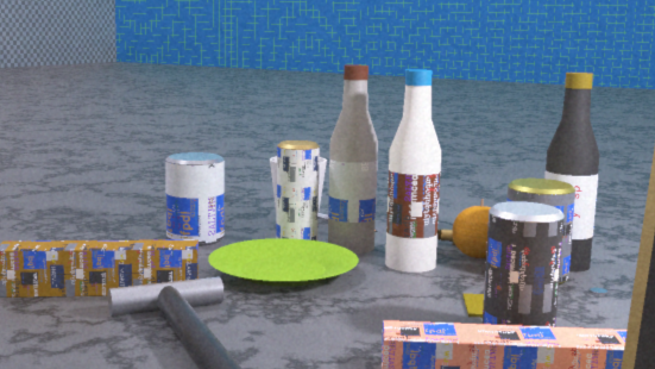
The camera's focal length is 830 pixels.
- please estimate depth for pixel (483, 242)
No need to be exact. Don't use digits.
- Ninety-nine centimetres.
- From where this photo was taken, how far away is the box at (89, 266)? No need to be exact. Don't use digits.
- Eighty-four centimetres.
- Compute the depth of the bottle at (414, 182) in camera coordinates. No need to be exact. Don't use digits.
- Ninety-four centimetres.
- Need the closer of pixel (310, 327) and pixel (501, 182) to the camera.
- Pixel (310, 327).
- In the actual world, the box at (89, 266) is how far from the bottle at (414, 182)? No need to be exact. Don't use digits.
- Thirty-seven centimetres.
